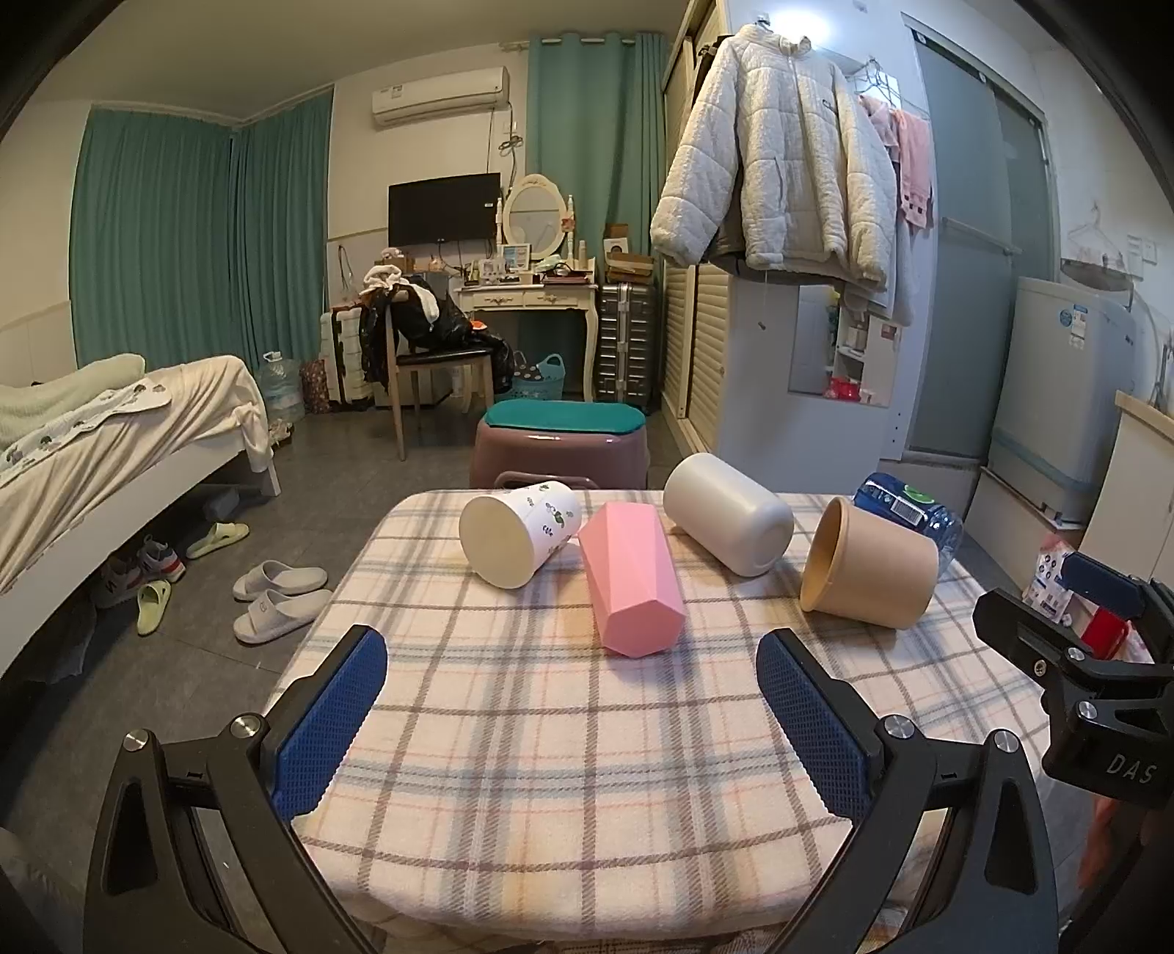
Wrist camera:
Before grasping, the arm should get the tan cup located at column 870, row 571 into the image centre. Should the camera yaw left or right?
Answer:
right
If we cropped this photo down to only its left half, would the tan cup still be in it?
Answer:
no
